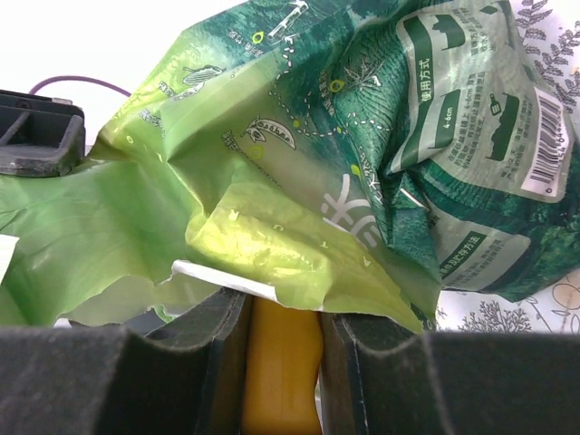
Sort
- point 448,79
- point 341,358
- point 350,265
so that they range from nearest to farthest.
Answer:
point 341,358
point 350,265
point 448,79

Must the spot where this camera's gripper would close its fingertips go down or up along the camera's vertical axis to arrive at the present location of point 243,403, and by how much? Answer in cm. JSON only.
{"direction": "down", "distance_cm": 2.4}

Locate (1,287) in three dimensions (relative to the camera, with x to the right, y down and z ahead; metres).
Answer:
(-0.076, 0.017, 0.092)

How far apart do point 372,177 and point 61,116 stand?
0.161 metres

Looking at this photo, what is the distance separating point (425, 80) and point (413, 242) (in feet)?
0.195

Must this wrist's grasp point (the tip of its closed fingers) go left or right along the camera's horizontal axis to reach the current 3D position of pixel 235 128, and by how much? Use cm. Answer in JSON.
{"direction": "left", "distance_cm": 1.8}

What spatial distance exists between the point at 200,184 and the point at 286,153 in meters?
0.037

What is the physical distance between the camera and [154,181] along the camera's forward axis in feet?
0.440

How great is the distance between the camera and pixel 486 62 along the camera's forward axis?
0.119 metres

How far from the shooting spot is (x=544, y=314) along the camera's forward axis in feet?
0.551

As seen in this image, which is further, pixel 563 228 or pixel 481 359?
pixel 563 228

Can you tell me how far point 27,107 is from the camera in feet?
0.588

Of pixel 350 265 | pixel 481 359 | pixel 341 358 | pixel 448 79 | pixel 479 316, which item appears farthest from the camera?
pixel 479 316

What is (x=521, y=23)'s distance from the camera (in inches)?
6.79

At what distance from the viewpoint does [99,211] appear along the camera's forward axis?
11.5cm

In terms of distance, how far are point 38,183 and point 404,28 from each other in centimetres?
14.1

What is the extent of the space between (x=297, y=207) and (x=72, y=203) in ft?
0.239

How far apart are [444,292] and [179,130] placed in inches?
7.56

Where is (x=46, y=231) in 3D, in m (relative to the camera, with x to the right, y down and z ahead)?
(-0.072, 0.003, 0.104)

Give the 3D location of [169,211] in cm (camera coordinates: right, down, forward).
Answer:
(-4.2, -0.3, 12.3)

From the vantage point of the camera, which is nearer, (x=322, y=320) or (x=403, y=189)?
(x=322, y=320)

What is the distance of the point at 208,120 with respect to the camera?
0.389 ft

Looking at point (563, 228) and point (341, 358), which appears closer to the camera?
point (341, 358)

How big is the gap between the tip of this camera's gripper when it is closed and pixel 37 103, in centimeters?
15.6

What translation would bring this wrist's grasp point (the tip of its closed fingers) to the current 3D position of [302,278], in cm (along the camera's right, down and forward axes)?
(0.4, -0.5, -6.0)

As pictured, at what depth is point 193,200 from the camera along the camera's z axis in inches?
4.49

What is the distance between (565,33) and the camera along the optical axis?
6.09 inches
